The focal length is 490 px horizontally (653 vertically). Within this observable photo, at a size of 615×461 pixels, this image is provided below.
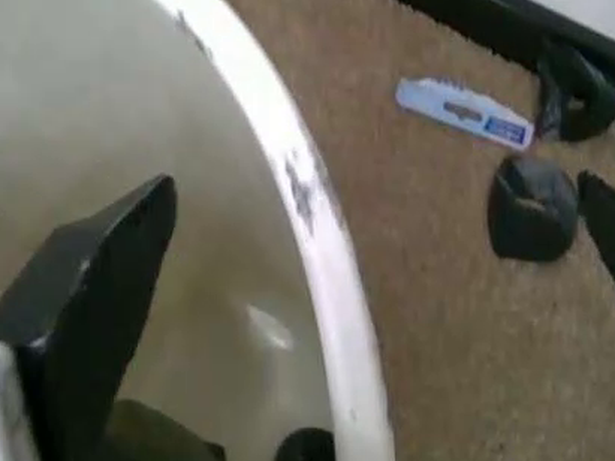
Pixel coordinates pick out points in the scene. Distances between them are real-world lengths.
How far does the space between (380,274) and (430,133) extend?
0.097 metres

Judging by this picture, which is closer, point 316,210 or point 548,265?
point 316,210

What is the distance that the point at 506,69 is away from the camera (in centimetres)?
38.8

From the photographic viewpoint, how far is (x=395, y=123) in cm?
39.9

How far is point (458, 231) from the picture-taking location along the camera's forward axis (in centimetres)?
37.1

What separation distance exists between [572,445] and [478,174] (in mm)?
155

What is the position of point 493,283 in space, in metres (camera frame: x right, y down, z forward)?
(0.137, 0.029, 0.356)

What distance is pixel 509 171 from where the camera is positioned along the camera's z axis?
37.1cm

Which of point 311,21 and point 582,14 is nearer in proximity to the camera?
point 582,14

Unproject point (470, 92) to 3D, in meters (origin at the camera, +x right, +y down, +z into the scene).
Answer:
(0.134, -0.085, 0.391)

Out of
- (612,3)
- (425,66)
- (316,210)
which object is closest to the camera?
(316,210)

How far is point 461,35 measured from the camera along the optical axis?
401 millimetres

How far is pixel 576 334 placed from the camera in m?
0.332

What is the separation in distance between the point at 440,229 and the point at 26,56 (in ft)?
0.950

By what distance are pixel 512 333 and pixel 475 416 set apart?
0.052m

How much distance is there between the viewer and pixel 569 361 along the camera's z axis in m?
0.328

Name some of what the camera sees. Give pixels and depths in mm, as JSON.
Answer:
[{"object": "blue-white wrapper", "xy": [464, 113], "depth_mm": 388}]

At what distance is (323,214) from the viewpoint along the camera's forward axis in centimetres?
10.9
